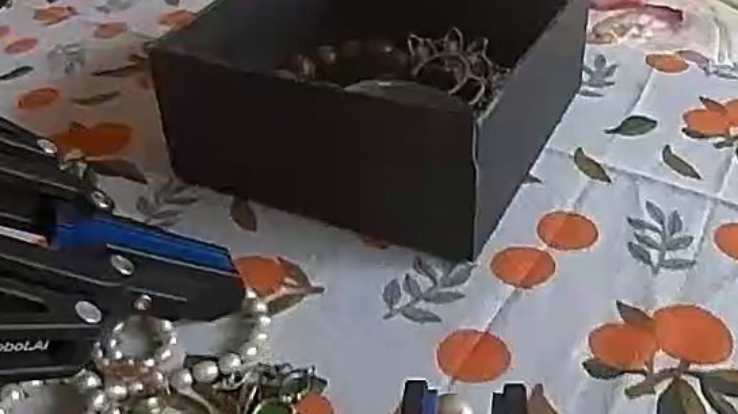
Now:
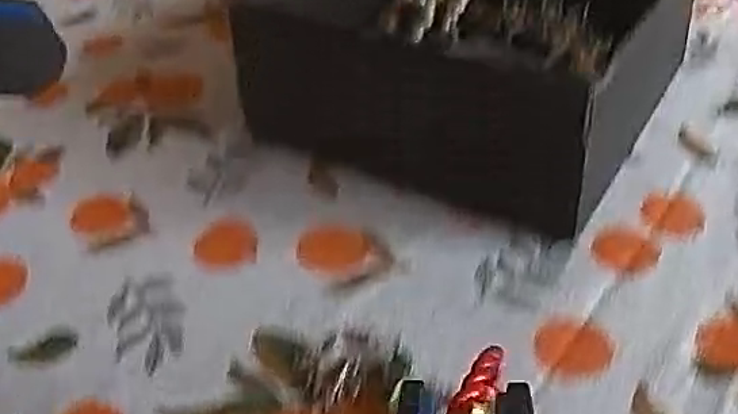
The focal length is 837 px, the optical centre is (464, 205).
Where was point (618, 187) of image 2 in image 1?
[516, 207]
